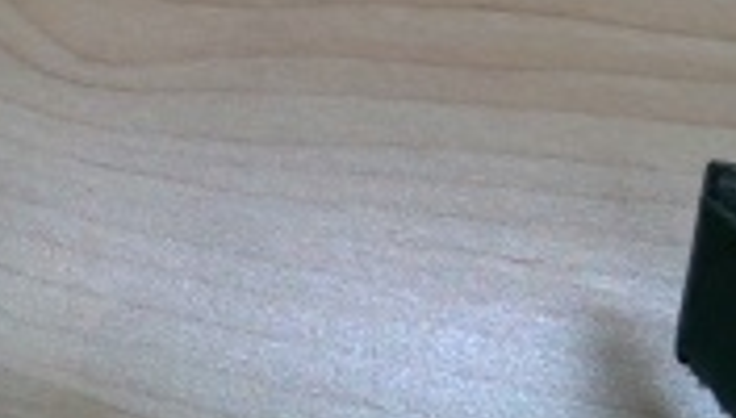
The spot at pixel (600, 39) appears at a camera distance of 0.140 meters.
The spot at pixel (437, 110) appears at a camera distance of 0.135 meters.
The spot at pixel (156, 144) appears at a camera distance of 0.131 meters.
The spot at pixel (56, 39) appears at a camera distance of 0.139 meters.
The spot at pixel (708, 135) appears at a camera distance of 0.134 meters.
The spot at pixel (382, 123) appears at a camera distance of 0.134 meters.
